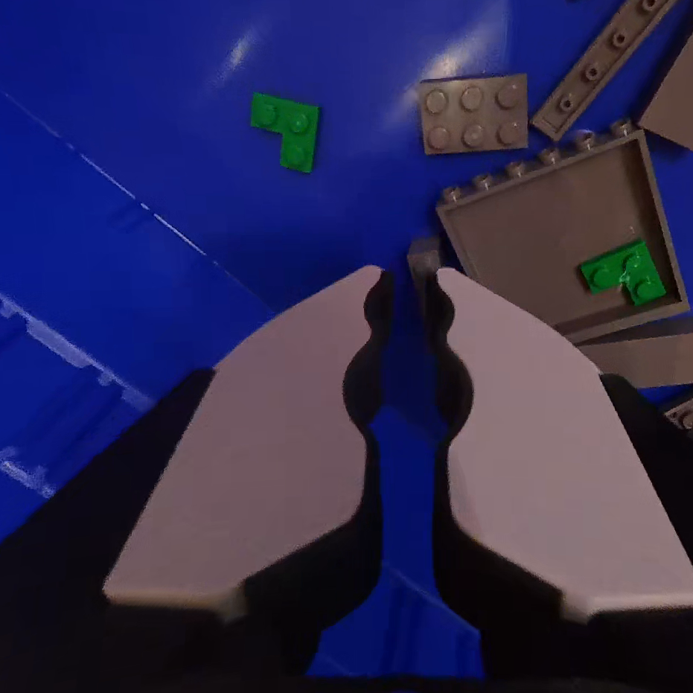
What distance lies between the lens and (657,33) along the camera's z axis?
114 millimetres

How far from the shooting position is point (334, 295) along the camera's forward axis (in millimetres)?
114

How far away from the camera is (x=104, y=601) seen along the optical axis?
0.220 feet

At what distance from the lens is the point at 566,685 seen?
52 mm

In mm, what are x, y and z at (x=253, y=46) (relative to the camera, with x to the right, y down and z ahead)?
(-20, -69, 138)

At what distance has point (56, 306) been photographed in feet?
0.45

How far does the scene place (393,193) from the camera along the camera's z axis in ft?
0.49

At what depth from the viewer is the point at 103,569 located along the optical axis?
7.0 centimetres

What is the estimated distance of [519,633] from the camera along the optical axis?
6.9 centimetres

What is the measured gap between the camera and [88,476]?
0.08 m
